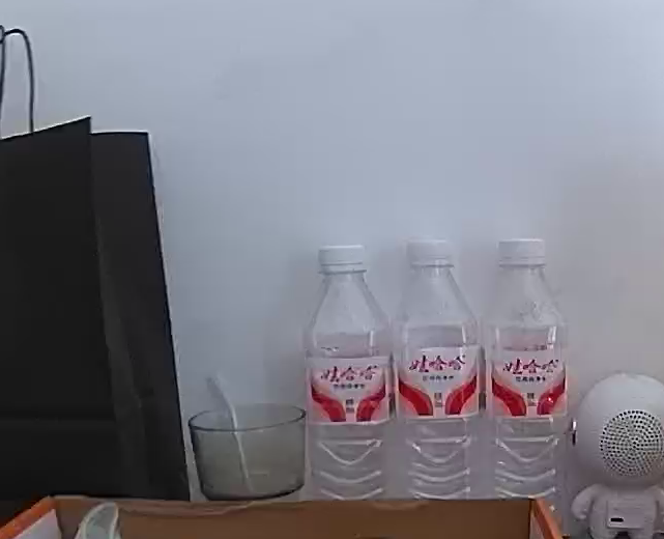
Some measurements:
**Question:** Pixel (251, 512): less than 76 cm from camera? Yes or no?
**Answer:** yes

**Question:** Work out whether pixel (293, 116) or pixel (270, 520) is the more distant one.
**Answer:** pixel (293, 116)

**Question:** What's the depth to pixel (396, 121)? Use cm. No need to be exact.
**Answer:** 57 cm

**Question:** Pixel (330, 511) is how far from the camera? Use cm. No need to be exact.
**Answer:** 46 cm

**Question:** What distance is pixel (300, 323) from the camera at? Use cm. No need to be exact.
**Answer:** 58 cm

**Question:** How far is pixel (132, 77) from me, looking through this camera? Use cm. No need to be exact.
**Answer:** 59 cm

**Question:** Between pixel (396, 121) and pixel (300, 323), how far is it? Use cm. No need to be exact.
**Answer:** 17 cm

